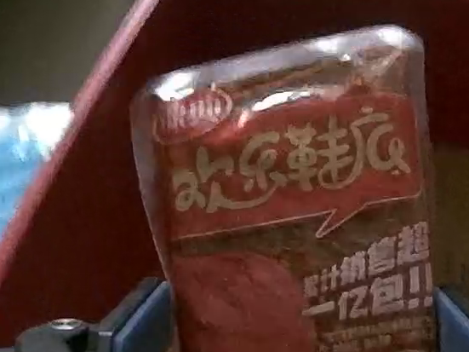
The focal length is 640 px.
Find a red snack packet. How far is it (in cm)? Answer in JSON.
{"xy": [297, 229], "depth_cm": 14.7}
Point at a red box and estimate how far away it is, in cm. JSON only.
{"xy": [467, 33], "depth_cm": 22.0}
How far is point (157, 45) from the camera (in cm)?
20.6
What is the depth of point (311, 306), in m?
0.143
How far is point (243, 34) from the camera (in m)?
0.234
